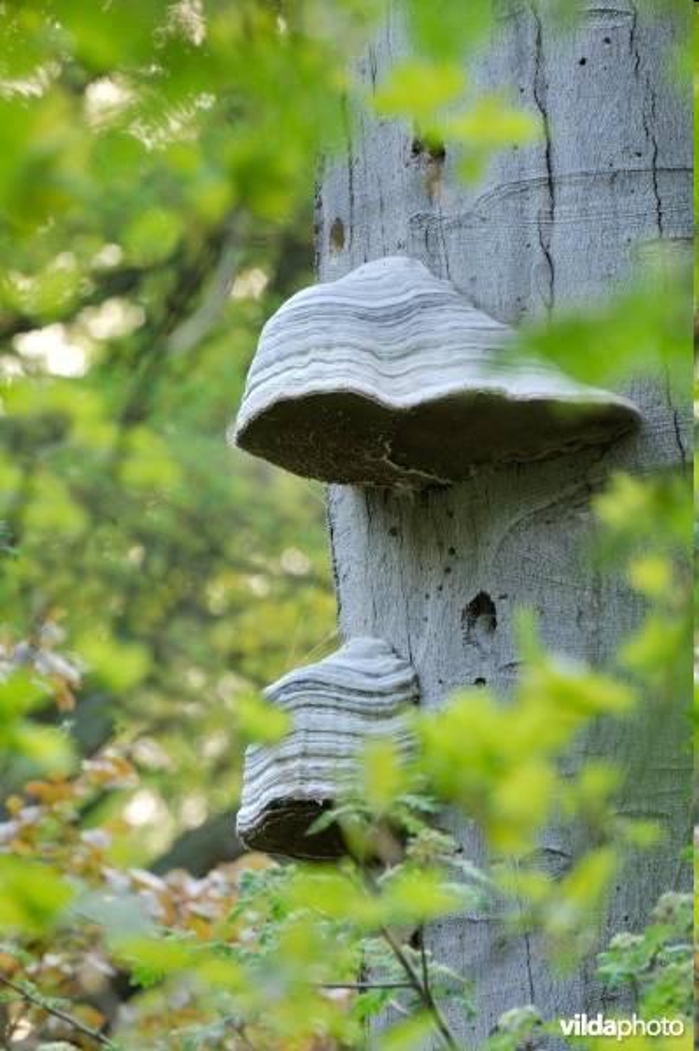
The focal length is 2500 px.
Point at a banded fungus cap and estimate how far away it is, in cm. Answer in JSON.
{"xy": [409, 386], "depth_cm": 191.4}
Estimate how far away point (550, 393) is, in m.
1.877
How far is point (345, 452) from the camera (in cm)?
197.1
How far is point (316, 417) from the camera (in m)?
1.948
